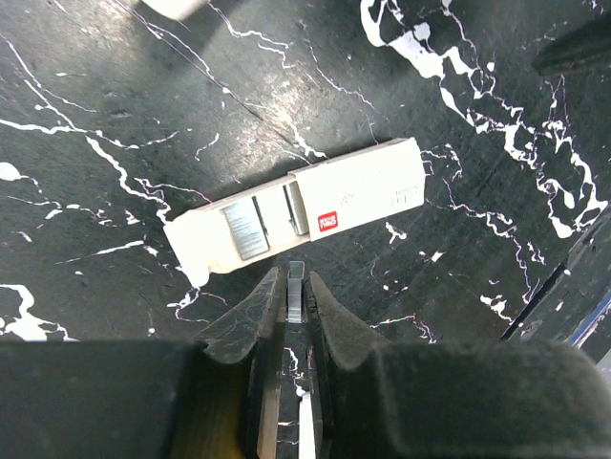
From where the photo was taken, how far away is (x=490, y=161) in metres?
0.198

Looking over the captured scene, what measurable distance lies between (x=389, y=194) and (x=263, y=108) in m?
0.063

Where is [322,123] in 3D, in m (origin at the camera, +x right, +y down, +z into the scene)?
(0.010, -0.046, 0.158)

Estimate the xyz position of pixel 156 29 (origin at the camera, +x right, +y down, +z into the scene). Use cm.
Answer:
(-4.8, -6.9, 12.6)

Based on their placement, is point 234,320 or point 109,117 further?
point 109,117

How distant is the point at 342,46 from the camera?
0.492 ft

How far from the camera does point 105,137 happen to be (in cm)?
13.2

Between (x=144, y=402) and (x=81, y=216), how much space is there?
0.129m

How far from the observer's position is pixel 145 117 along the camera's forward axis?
0.441ft

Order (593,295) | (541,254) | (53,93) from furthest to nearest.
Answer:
1. (593,295)
2. (541,254)
3. (53,93)

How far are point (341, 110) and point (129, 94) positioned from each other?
8.3 cm

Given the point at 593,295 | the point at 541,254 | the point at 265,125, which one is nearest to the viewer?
the point at 265,125

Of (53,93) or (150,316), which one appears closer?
(53,93)

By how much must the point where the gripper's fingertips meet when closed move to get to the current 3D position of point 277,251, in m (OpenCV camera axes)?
(-0.007, -0.011, 0.010)

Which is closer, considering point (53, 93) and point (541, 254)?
point (53, 93)

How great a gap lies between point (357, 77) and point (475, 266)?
0.134 metres

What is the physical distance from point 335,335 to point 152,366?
5.5cm

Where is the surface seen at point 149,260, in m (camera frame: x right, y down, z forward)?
(-0.061, 0.012, 0.153)

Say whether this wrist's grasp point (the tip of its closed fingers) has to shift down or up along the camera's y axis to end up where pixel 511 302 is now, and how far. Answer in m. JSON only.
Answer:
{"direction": "down", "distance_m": 0.028}

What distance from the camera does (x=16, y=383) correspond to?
31mm

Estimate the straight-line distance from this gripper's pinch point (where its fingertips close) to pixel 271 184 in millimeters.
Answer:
39

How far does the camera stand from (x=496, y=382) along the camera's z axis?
31 millimetres

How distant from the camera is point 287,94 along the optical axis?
149mm

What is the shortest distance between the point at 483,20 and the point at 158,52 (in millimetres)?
142

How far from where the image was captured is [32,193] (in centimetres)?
13.0

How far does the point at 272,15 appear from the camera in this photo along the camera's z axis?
5.40 inches

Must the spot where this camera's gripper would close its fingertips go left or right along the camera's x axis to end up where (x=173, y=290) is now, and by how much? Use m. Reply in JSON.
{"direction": "left", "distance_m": 0.052}
